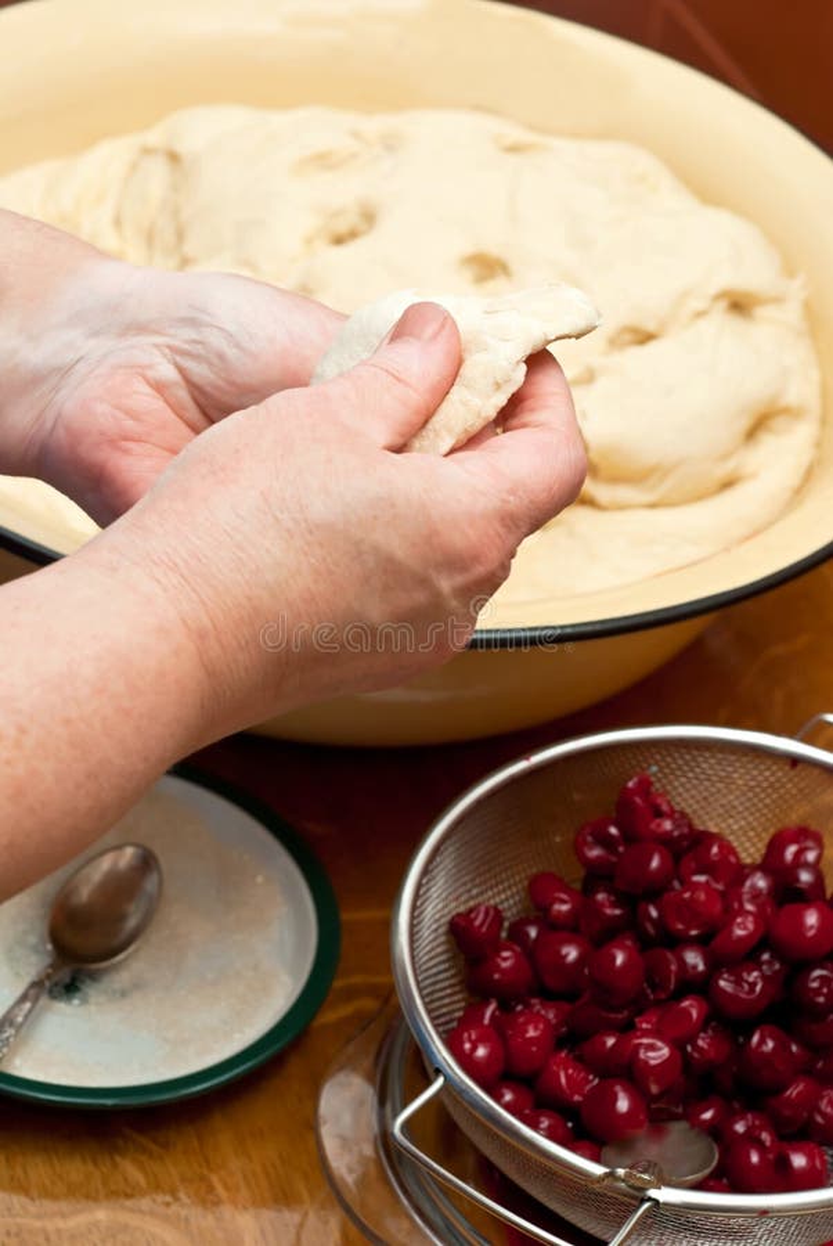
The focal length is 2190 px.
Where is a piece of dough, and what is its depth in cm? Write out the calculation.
Position in the image: (482, 350)
Opposite edges: (313, 381), (598, 320)
Size in the image = sqrt((598 - 313)^2 + (381 - 320)^2) = 291 px
Physical size ≈ 8.0 cm
Distance = focal length * physical size / size in the image = 2190 * 8.0 / 291 = 60.2 cm
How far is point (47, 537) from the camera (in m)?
0.687
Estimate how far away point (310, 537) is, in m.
0.530
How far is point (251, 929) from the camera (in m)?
0.705
